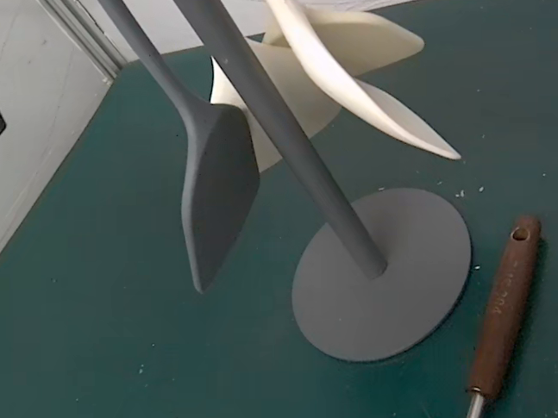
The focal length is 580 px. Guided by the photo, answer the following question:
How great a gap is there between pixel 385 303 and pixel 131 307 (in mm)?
264

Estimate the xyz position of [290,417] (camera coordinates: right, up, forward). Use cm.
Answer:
(0.9, -13.4, 39.3)

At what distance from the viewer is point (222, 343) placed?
46.6 cm

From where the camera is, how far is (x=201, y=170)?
12.30 inches

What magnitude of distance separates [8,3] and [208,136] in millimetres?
662

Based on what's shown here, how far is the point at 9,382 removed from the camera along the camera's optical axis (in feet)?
1.908

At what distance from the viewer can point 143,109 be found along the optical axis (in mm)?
811

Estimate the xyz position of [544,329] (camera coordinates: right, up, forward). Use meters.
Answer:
(0.159, -0.068, 0.344)

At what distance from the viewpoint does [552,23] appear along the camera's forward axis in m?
0.506

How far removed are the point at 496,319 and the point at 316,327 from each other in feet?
0.434

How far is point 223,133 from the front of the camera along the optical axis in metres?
0.323

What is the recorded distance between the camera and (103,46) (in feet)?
3.059

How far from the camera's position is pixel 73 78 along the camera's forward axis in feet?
2.976

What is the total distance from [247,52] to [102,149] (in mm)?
540

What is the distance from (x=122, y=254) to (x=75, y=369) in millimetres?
127

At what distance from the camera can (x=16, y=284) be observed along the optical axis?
69.5cm

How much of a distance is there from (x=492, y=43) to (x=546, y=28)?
4.5 cm

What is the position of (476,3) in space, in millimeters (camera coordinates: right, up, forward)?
(193, 186, 577)
